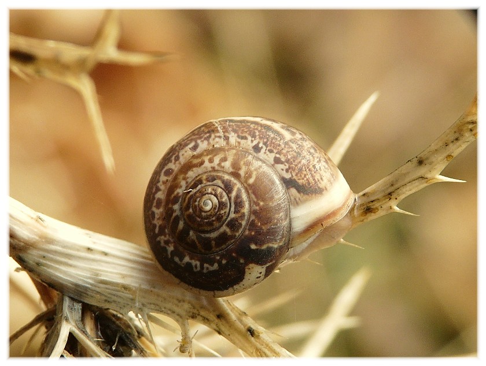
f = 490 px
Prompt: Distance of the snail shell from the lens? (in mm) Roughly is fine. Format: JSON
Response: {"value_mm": 36}

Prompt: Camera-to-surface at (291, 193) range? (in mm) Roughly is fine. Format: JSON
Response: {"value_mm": 37}

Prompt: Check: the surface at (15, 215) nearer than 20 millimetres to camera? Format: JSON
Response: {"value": false}

